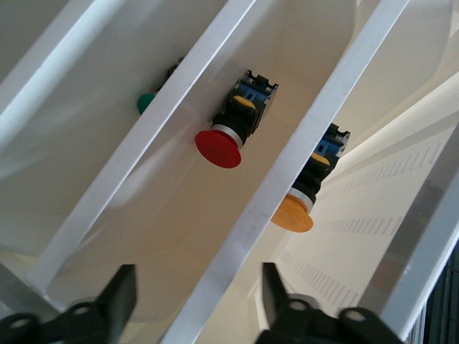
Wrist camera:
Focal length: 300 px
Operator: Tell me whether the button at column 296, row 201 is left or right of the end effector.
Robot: right
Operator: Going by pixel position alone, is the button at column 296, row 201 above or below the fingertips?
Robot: above
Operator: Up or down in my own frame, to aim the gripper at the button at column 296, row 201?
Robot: up
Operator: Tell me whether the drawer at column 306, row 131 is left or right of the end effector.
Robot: right
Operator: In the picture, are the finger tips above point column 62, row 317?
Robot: yes
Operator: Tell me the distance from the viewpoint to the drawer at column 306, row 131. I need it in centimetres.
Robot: roughly 13.2 centimeters
